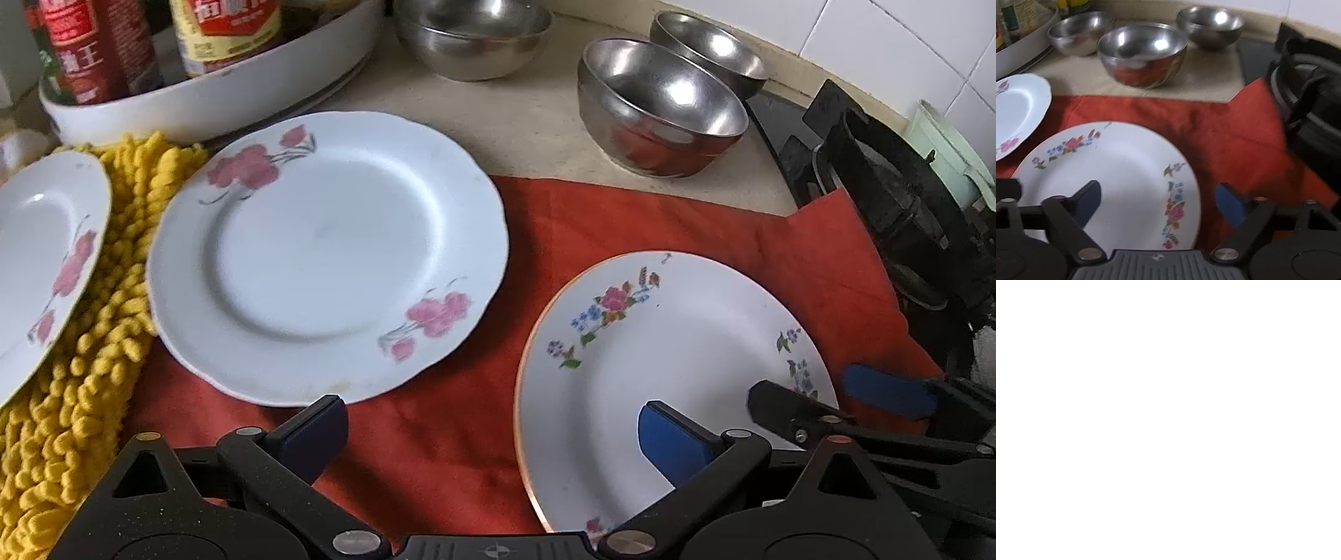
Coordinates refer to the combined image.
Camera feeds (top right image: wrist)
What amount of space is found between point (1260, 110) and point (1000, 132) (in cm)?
30.6

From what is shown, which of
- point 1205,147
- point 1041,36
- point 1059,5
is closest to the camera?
point 1205,147

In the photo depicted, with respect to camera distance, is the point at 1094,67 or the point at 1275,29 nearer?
the point at 1094,67

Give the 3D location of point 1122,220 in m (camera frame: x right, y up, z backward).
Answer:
(-0.037, -0.066, -0.181)

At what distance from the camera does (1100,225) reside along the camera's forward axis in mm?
177

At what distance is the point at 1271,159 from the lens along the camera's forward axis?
185 millimetres

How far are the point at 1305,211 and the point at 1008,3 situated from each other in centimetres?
40.9

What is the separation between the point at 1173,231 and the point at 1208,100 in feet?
0.557

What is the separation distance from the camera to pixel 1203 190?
198 mm

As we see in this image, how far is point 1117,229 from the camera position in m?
0.176

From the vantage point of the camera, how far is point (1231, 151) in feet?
0.725

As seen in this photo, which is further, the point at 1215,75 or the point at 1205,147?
the point at 1215,75

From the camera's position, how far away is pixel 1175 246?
0.159 m

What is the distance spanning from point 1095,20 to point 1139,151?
0.274 metres

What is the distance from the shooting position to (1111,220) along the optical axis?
181mm

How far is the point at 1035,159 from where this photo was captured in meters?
0.203

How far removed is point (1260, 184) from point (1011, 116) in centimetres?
30.3

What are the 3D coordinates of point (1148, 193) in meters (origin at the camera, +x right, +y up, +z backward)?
(-0.016, -0.045, -0.193)

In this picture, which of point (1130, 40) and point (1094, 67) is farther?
point (1094, 67)

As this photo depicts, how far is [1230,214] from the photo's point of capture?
4.25 inches

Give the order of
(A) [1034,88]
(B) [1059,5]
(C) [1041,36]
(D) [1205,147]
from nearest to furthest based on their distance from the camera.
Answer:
(D) [1205,147] < (A) [1034,88] < (C) [1041,36] < (B) [1059,5]

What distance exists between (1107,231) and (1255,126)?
16.2 centimetres

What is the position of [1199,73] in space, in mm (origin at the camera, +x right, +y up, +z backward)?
(44, 94, -321)
